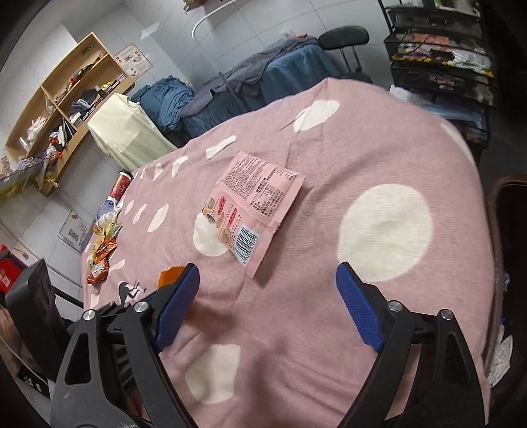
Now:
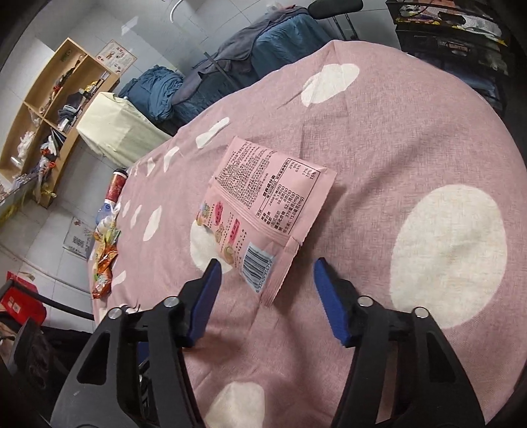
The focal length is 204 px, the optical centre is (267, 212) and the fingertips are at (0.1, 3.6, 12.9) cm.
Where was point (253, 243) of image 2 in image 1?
[245, 224]
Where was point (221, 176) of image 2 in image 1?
[226, 178]
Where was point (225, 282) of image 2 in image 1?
[219, 263]
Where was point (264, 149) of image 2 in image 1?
[260, 161]
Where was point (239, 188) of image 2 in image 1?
[239, 186]
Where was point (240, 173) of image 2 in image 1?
[242, 176]
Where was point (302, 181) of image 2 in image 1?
[283, 182]
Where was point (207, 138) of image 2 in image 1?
[216, 151]
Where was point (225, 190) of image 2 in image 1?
[228, 188]
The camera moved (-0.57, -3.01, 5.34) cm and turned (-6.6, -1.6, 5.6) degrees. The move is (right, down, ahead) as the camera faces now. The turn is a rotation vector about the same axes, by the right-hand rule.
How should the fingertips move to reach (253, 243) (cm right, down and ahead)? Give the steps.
In image 1: (245, 224)
Lens distortion: small
With the camera's turn undone = (245, 224) rotated by (6.6, 1.6, -5.6) degrees = (251, 202)
Disparity in y = 202 - 243 = -41 px
Pixels from centre = 202 - 212 = -10 px
Depth = (focal length * move down - pixels from centre * move ahead) / disparity = (204 * (-3.01) - (-10) * 5.34) / (-41) = (-614.04 - (-53.4)) / (-41) = -560.64 / (-41) = 13.7 cm
Right of the camera = (x - centre x) * depth / focal length = (253 - 267) * 13.7 / 204 = -0.9 cm
Down from the camera = (y - centre y) * depth / focal length = (243 - 212) * 13.7 / 204 = 2.1 cm
Offset = (right, down, depth) - fingertips = (-0.9, 2.1, 13.7) - (0.1, 3.6, 12.9) = (-1.0, -1.5, 0.8) cm
Between the fingers? maybe
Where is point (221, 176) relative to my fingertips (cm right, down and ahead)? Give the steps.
In image 1: (226, 178)
Lens distortion: small
With the camera's turn undone = (226, 178) rotated by (6.6, 1.6, -5.6) degrees = (227, 158)
Disparity in y = 158 - 176 = -18 px
Pixels from centre = 158 - 212 = -54 px
Depth = (focal length * move down - pixels from centre * move ahead) / disparity = (204 * (-3.01) - (-54) * 5.34) / (-18) = (-614.04 - (-288.36)) / (-18) = -325.68 / (-18) = 18.1 cm
Right of the camera ~ -4.2 cm
Down from the camera ~ -3.3 cm
Offset = (right, down, depth) - fingertips = (-4.2, -3.3, 18.1) - (0.1, 3.6, 12.9) = (-4.3, -6.9, 5.2) cm
Between the fingers? no
